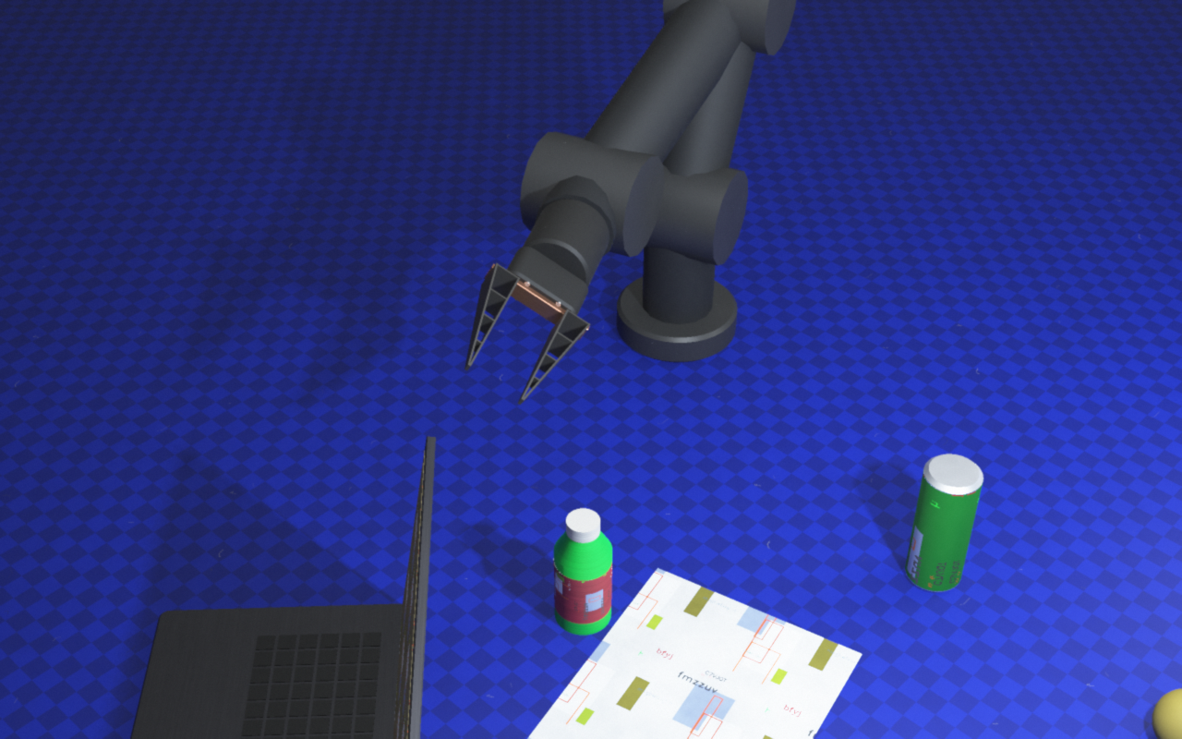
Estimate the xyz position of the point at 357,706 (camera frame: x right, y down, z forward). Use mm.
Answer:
(-201, 290, 1310)

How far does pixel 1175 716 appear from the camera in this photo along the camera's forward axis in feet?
4.141

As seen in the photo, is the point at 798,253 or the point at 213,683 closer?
the point at 213,683

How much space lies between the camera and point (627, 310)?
172.5 cm

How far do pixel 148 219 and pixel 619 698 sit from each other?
3.168 ft

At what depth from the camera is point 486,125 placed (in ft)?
6.970

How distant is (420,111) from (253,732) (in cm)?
109.9

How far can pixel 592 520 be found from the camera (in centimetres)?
133.7

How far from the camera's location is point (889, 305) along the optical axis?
70.68 inches

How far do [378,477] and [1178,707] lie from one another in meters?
0.784

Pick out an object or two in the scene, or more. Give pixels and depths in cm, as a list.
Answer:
- can [943, 522]: 137.5 cm

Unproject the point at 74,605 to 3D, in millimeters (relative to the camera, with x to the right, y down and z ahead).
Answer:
(-481, 220, 1416)

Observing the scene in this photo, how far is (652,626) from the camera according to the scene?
139.9cm

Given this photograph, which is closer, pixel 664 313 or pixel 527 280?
pixel 527 280

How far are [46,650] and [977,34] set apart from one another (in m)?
1.657

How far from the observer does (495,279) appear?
1.392 meters

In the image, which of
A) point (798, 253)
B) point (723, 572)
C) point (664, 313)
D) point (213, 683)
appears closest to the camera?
point (213, 683)

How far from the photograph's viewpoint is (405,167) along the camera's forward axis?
6.673 feet
